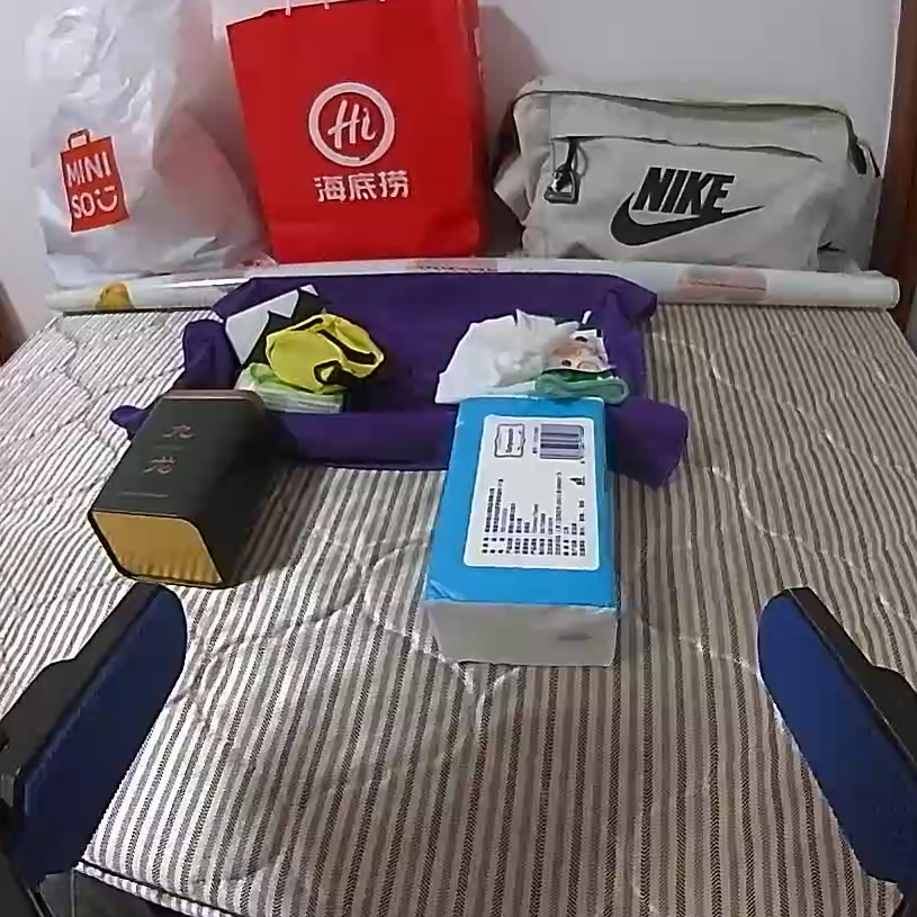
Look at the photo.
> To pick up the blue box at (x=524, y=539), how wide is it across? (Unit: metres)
roughly 0.09 metres
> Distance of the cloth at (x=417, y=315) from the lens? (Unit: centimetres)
Around 61 centimetres.
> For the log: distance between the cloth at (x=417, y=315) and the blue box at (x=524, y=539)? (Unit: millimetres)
Estimated: 324 millimetres.
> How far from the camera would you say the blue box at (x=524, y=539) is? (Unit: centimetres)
About 33 centimetres.
